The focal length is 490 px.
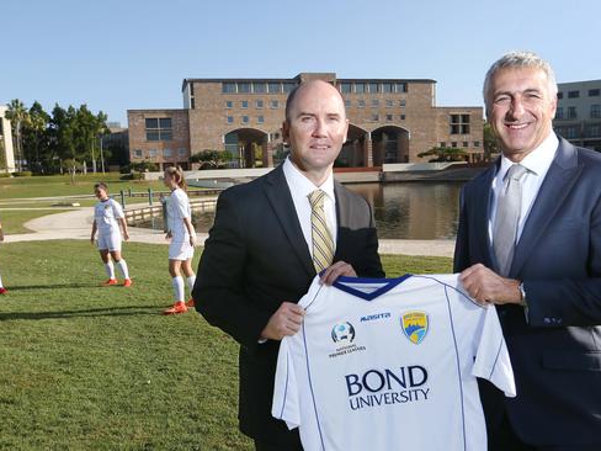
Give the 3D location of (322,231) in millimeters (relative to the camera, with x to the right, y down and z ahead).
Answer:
(99, 26, 2333)

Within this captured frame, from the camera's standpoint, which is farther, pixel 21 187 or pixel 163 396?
pixel 21 187

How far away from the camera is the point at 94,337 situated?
6569 millimetres

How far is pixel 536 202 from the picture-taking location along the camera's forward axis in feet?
7.07

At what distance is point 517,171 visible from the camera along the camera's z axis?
2262mm

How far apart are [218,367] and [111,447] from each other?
1689 mm

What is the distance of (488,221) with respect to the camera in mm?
2383

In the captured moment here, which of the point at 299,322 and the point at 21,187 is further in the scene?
the point at 21,187

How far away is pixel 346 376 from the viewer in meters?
2.24

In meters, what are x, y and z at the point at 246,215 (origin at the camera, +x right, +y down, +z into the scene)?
(-0.24, -0.05, 2.19)

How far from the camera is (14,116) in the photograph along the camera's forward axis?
72212 mm

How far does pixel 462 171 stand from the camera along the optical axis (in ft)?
227

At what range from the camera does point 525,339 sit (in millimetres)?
2244

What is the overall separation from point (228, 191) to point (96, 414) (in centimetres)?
320

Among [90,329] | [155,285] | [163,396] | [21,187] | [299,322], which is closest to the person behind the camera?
[299,322]

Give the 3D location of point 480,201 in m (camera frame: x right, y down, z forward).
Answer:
(0.87, -0.12, 2.44)

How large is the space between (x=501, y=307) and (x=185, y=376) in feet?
12.5

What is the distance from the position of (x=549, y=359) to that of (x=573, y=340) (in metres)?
0.12

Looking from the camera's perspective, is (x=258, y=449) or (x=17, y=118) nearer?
(x=258, y=449)

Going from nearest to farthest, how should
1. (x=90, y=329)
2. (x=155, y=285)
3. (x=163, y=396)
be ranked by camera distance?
1. (x=163, y=396)
2. (x=90, y=329)
3. (x=155, y=285)

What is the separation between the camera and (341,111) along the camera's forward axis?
223 cm

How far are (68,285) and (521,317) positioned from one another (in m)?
9.26

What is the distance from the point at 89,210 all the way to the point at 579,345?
92.6ft
